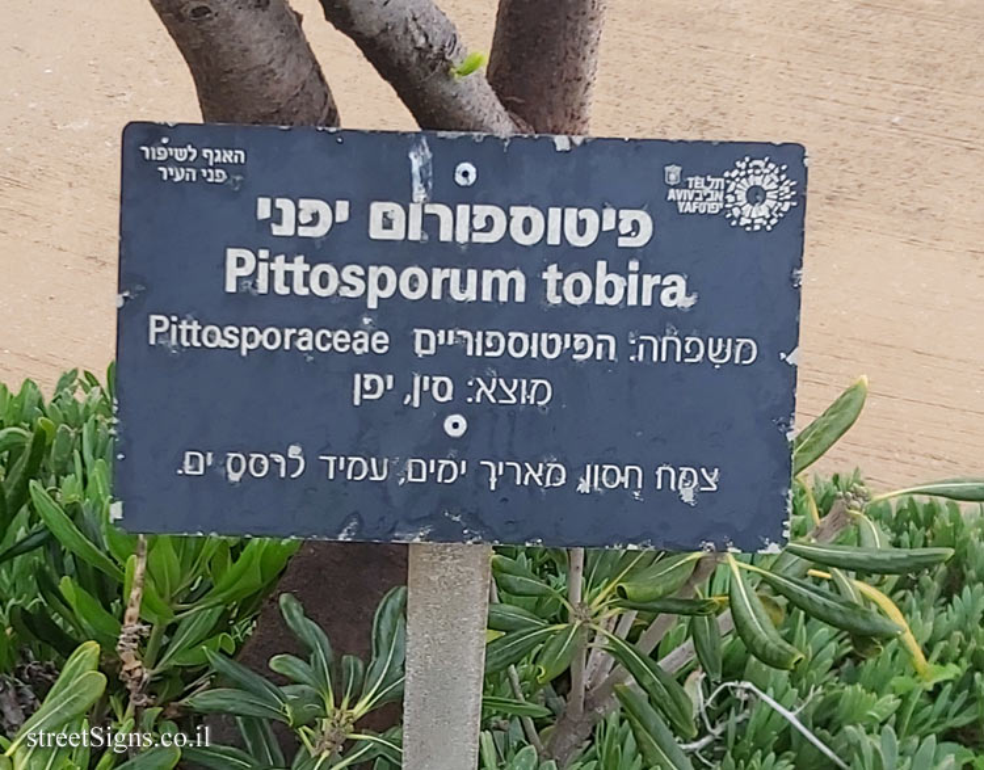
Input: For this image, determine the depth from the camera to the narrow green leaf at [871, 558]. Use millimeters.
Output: It's 889 mm away.
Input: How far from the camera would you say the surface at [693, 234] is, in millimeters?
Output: About 732 mm from the camera.
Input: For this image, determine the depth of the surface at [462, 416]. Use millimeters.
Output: Somewhere near 734 mm.
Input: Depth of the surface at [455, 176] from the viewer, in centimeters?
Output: Close to 73.1 cm.
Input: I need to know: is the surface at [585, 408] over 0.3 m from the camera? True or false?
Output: True
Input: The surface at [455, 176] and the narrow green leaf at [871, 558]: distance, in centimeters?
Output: The distance is about 29.3 cm.
